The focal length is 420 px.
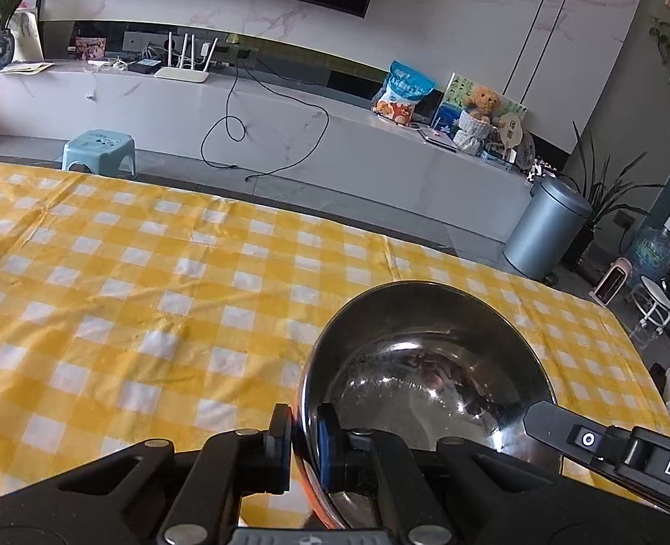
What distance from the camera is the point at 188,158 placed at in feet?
4.778

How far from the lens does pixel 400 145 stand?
1.485 meters

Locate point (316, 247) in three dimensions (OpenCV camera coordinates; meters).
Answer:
(-0.023, -0.031, 0.510)

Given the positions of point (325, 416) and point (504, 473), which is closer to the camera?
point (504, 473)

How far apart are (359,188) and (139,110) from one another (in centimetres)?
88.6

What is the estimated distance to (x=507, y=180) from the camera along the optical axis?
5.170 feet

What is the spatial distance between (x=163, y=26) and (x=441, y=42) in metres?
1.104

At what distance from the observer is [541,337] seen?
0.518 meters

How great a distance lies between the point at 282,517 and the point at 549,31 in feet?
6.365

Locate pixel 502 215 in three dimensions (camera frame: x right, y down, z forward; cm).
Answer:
(71.5, -25.1, 166.4)

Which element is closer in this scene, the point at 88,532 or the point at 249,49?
the point at 88,532

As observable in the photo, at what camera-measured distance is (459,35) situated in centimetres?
144.1

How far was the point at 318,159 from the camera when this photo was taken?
59.07 inches

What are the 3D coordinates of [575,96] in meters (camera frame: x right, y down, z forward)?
(1.116, -0.839, 1.566)

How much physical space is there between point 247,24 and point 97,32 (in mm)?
658

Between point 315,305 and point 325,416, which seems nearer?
point 325,416

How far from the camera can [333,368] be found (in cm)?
16.3

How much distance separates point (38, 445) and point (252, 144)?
53.88 inches

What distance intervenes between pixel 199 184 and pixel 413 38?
1009mm

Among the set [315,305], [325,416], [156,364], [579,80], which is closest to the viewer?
[325,416]

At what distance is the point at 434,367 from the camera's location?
0.188 meters

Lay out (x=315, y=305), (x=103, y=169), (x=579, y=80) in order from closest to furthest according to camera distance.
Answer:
1. (x=315, y=305)
2. (x=103, y=169)
3. (x=579, y=80)

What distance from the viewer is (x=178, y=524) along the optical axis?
56mm
